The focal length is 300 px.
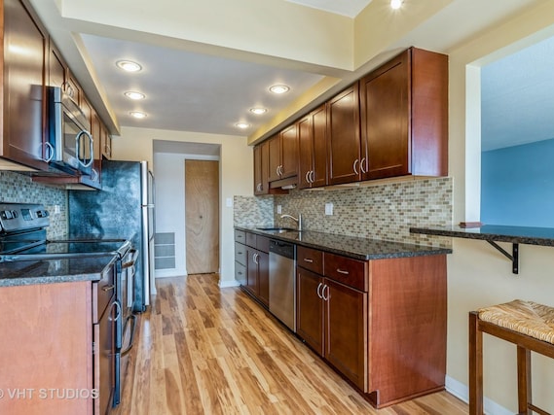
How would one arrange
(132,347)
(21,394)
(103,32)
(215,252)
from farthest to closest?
(215,252) > (132,347) > (103,32) > (21,394)

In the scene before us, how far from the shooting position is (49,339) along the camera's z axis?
119 cm

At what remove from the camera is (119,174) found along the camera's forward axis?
3.17 meters

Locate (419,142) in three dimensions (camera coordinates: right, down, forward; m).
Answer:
(0.84, -0.39, 1.82)

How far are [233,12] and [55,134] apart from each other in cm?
118

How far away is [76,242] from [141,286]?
1.11 meters

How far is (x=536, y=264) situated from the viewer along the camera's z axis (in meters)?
1.49

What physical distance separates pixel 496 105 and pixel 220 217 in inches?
135

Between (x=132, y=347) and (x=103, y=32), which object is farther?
(x=132, y=347)

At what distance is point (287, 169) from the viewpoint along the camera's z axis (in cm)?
338

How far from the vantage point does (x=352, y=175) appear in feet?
7.42

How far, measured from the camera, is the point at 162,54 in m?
2.06

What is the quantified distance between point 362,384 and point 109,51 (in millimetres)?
2624

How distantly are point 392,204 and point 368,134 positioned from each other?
22.7 inches

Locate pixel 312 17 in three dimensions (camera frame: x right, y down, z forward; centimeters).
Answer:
(22, -122, 195)

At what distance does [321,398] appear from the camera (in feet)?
5.96

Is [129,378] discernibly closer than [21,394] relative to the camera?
No

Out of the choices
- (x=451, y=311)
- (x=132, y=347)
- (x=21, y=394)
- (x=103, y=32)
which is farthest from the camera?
(x=132, y=347)

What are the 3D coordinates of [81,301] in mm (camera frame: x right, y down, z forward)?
(-795, 384, 1220)

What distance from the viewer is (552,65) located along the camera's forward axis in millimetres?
2075

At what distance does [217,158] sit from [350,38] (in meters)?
3.57

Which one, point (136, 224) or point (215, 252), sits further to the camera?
point (215, 252)

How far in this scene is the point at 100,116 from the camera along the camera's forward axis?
3006 millimetres
